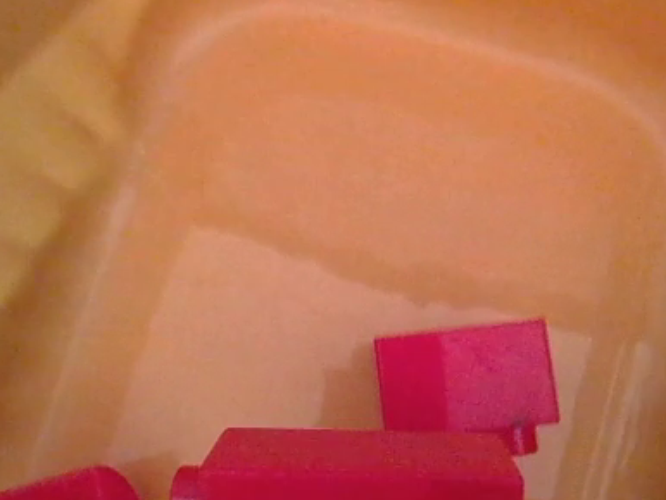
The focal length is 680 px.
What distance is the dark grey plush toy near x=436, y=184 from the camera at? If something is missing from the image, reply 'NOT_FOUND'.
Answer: NOT_FOUND
Determine whether pixel x=665, y=316 is positioned at a distance of less than 0.08 meters from the camera.
Answer: no
Please tell me the depth of the orange bin near x=304, y=145 as seen from the camera. If something is missing from the image, reply 'NOT_FOUND'.
Answer: 0.163 meters
0.32 meters — is pixel x=380, y=23 closer than that to the camera?
Answer: yes
